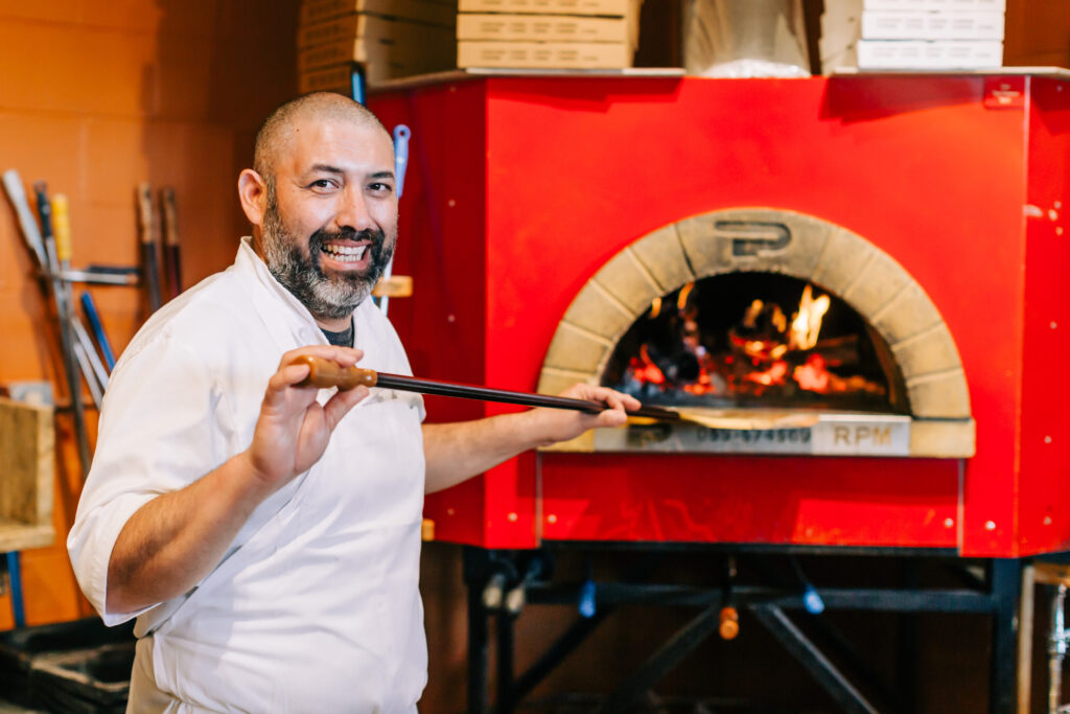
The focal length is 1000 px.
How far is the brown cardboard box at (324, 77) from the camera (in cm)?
299.0
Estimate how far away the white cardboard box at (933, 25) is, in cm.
243.2
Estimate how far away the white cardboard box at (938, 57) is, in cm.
243.6
